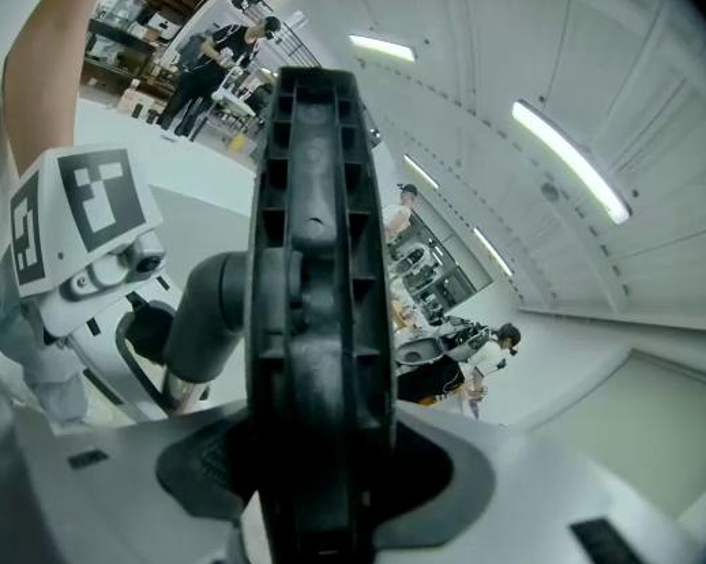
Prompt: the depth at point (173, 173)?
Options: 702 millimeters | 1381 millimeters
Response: 702 millimeters

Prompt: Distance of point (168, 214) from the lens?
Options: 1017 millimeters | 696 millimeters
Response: 696 millimeters

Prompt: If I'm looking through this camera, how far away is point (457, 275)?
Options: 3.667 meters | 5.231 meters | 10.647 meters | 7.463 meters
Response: 5.231 meters

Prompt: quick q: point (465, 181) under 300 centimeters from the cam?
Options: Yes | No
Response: No

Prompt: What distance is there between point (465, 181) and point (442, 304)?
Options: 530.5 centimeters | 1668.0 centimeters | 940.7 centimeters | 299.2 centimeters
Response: 299.2 centimeters

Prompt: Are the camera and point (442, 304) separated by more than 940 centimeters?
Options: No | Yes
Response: No

